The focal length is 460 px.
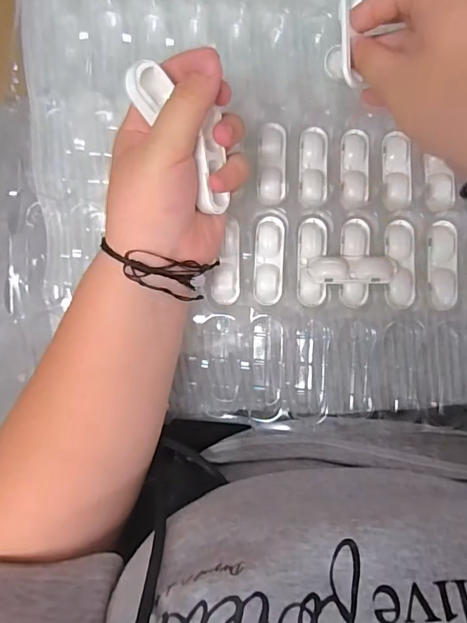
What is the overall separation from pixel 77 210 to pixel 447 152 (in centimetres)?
25.1

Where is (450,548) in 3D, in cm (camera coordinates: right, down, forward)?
(9.5, 10.4, 19.9)

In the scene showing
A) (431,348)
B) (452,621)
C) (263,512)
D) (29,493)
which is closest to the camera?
(452,621)

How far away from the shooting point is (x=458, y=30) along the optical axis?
22.2 cm

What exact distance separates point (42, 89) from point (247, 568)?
338mm

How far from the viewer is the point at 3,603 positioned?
24.8 centimetres

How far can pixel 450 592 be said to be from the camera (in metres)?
0.186

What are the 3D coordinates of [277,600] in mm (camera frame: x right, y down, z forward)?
(19, 120, 193)

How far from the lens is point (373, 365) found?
12.95 inches

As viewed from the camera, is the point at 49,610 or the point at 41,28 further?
the point at 41,28

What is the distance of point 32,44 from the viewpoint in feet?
1.114

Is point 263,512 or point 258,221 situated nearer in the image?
point 263,512

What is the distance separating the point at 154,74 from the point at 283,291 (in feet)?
0.525

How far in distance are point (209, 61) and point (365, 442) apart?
261 mm

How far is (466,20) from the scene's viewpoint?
0.731 ft

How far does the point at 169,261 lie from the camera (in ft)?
0.864

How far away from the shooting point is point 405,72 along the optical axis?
0.773ft

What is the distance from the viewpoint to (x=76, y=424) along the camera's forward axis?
0.270 m

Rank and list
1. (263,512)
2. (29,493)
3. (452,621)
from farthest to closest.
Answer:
(29,493), (263,512), (452,621)

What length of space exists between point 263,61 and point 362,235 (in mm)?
153

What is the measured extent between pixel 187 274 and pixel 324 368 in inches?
4.95

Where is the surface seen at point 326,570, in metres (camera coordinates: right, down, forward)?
(0.042, 0.114, 0.204)
